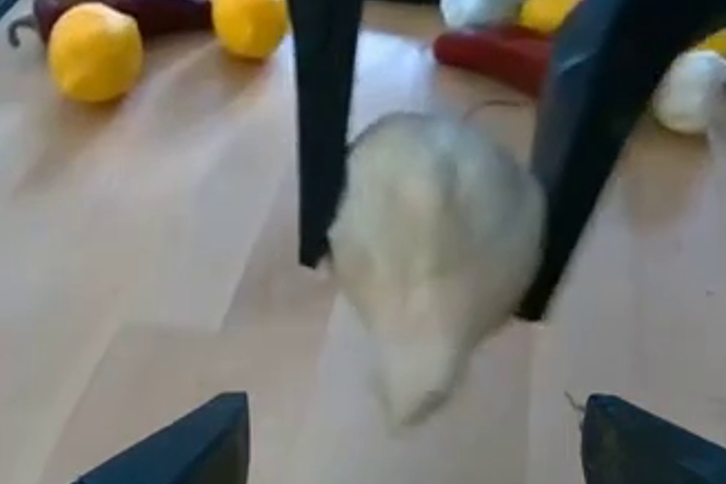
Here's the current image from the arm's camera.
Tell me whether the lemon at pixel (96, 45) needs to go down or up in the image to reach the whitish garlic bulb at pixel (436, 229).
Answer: down
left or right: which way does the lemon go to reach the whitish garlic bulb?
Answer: right
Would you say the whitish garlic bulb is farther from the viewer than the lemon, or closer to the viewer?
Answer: closer
